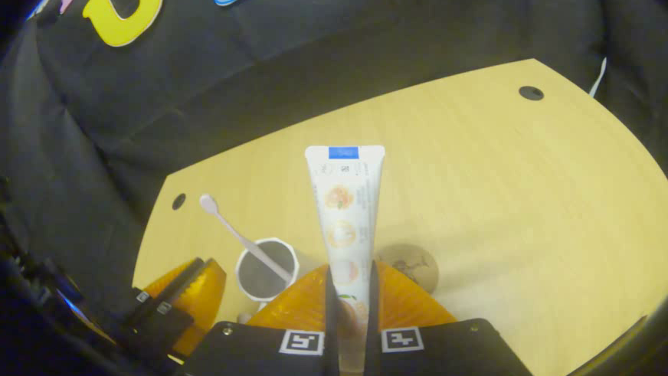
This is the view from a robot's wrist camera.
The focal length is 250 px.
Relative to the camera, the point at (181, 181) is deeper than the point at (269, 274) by 49.6 centimeters.
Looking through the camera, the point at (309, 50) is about 44.1 centimeters away.
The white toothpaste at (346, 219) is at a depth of 11.1 centimeters.
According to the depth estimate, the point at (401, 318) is 8.7 centimeters from the camera.
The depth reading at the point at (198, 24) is 37.6 centimeters.
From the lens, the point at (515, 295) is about 18.7 centimeters away.
